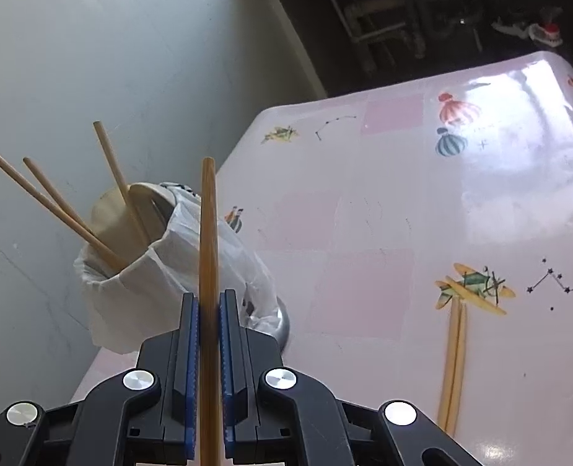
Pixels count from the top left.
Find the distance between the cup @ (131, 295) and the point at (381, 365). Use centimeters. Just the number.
19.7
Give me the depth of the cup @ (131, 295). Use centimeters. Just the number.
23.3
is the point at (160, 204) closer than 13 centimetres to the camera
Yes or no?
No.
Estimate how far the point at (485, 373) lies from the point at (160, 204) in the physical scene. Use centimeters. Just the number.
27.4
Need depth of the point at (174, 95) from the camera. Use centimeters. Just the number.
83.2
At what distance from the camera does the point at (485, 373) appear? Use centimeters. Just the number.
24.2
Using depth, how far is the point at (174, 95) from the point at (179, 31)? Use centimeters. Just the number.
18.1
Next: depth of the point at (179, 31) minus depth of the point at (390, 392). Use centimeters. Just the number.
56.5
